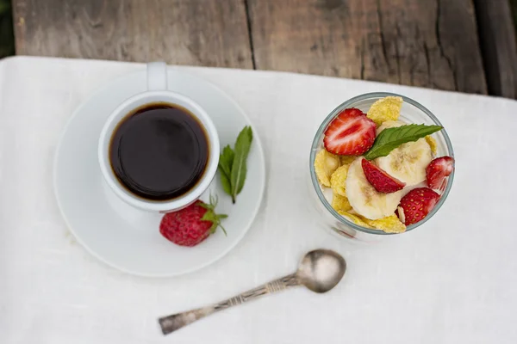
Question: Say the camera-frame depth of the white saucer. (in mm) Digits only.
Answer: 587

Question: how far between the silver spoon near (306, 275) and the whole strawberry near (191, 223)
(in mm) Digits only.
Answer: 92

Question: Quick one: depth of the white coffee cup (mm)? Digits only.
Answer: 551

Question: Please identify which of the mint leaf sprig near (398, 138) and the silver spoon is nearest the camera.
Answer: mint leaf sprig

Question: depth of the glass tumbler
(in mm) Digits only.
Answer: 538

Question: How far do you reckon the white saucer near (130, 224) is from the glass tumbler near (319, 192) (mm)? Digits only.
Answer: 136

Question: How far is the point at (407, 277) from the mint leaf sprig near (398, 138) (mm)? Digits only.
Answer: 136

